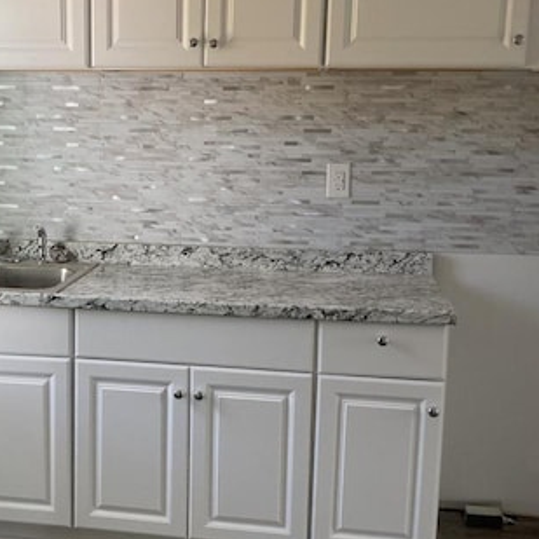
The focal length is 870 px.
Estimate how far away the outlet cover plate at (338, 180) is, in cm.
288.9
